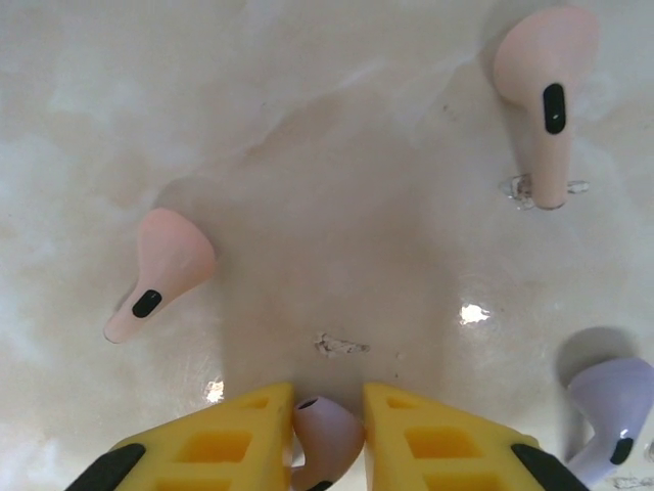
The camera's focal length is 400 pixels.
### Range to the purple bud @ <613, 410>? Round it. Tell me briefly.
The purple bud @ <613, 410> sits 8 cm from the camera.

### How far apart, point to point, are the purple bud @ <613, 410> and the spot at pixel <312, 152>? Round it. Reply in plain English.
Straight-line distance, the purple bud @ <613, 410> to the spot at pixel <312, 152>: 8 cm.

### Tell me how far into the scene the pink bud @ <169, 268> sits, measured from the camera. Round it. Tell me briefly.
The depth at the pink bud @ <169, 268> is 7 cm.

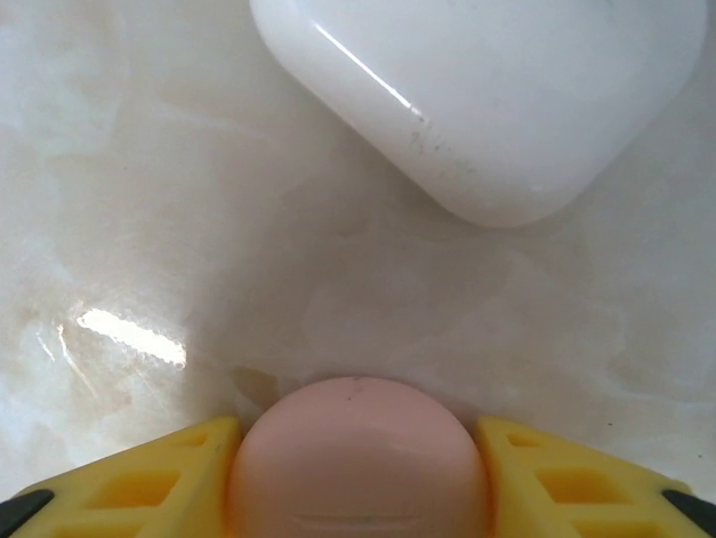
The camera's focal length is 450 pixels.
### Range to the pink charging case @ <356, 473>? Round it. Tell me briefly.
The pink charging case @ <356, 473> sits 7 cm from the camera.

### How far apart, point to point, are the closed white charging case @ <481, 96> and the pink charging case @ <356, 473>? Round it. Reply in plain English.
Straight-line distance, the closed white charging case @ <481, 96> to the pink charging case @ <356, 473>: 6 cm.

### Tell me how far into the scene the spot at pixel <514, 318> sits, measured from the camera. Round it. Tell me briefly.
The depth at the spot at pixel <514, 318> is 9 cm.

